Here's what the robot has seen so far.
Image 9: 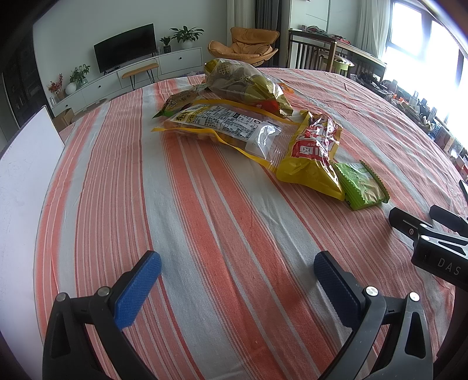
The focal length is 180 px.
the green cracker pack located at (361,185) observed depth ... 135 mm
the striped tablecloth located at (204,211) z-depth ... 132 mm
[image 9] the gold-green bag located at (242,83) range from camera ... 172 mm
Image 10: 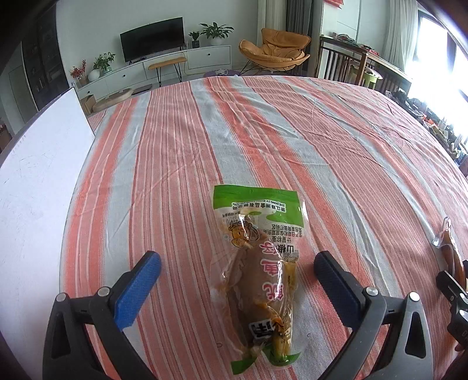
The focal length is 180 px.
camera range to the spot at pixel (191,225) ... 123 mm
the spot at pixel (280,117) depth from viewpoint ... 214 mm
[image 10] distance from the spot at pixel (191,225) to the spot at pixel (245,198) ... 42 mm
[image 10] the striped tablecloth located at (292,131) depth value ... 193 mm
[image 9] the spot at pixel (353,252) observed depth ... 109 mm
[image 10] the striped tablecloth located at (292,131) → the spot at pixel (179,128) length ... 136 mm
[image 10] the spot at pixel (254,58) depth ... 1311 mm
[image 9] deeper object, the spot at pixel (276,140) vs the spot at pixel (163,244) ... the spot at pixel (276,140)
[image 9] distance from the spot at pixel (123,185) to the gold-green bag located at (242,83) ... 166 mm
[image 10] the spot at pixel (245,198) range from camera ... 116 mm
